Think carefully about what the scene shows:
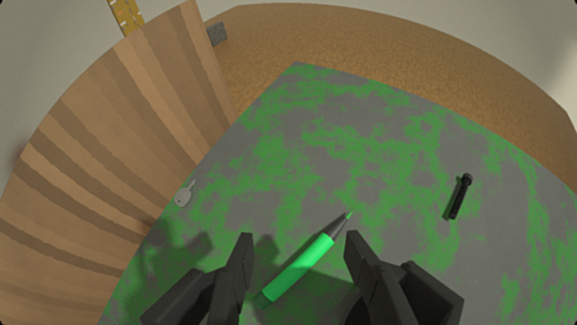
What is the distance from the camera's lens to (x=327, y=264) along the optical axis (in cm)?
20.1

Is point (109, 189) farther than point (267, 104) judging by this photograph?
Yes

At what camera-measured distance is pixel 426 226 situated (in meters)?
0.20

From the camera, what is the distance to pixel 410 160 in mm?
257

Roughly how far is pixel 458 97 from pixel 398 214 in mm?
2268

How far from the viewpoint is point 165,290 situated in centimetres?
19.5

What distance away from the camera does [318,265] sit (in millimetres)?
202

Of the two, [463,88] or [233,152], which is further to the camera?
[463,88]

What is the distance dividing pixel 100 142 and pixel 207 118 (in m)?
0.37

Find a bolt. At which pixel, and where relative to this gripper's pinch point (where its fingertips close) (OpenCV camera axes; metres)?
[461,195], offset (0.221, -0.011, 0.075)

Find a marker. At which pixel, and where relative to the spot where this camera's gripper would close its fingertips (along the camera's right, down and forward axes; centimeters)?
(299, 265), offset (0.4, 4.9, 6.3)

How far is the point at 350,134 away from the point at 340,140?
0.066ft

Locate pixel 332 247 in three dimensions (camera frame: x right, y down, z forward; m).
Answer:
(0.049, 0.095, 0.211)

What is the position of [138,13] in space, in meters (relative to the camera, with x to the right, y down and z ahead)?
(-0.895, -0.889, 0.749)

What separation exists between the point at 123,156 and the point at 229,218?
1.333 ft

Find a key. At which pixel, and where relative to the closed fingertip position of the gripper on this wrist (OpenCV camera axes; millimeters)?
(184, 195), offset (-158, -8, 141)

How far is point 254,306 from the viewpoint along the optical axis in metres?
0.18

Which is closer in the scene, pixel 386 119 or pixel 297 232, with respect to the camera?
pixel 297 232

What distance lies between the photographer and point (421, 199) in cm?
22.3

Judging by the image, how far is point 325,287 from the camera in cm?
18.7
